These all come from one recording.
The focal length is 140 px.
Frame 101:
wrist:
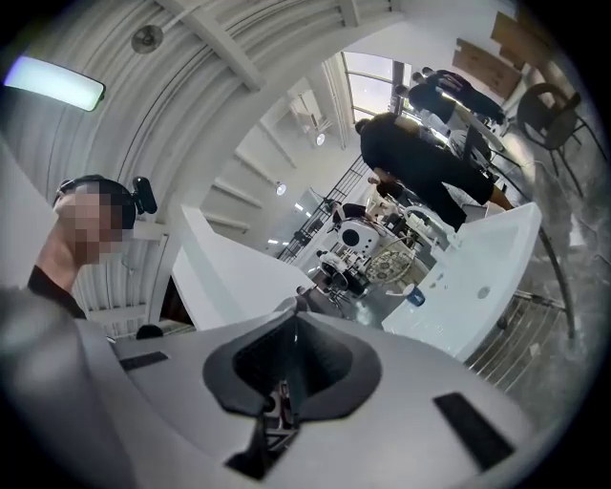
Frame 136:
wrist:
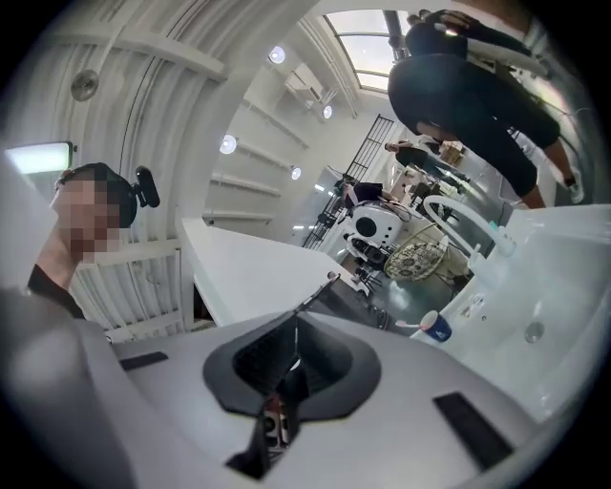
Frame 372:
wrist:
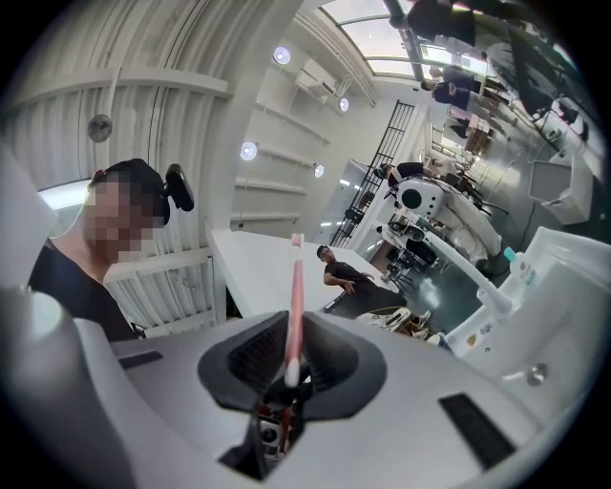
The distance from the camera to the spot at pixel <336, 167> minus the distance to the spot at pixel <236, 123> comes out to five hundred sixty-two centimetres.
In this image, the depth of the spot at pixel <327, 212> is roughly seven hundred ninety-seven centimetres.
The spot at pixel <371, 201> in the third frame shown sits five hundred sixty-two centimetres from the camera.
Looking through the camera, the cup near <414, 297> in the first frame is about fifty-two centimetres away.
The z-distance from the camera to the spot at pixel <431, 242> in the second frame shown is sixty-four centimetres.
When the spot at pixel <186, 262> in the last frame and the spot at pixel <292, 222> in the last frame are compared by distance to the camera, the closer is the spot at pixel <186, 262> in the last frame.
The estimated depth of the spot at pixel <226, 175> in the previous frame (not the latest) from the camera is four hundred eighty-two centimetres.
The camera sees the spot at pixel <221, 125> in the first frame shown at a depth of one hundred eight centimetres.
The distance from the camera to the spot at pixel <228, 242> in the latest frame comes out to one hundred forty-two centimetres.
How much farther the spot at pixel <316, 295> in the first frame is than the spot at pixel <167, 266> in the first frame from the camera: sixty-eight centimetres.
